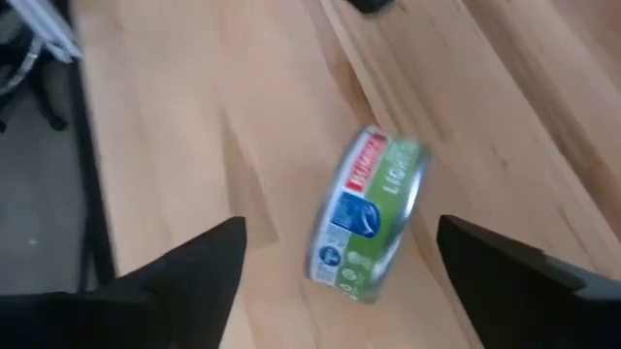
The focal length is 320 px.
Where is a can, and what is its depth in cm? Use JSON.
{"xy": [367, 206], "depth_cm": 12.3}
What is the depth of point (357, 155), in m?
0.13
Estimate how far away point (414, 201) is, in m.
0.12
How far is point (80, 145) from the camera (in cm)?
28.0
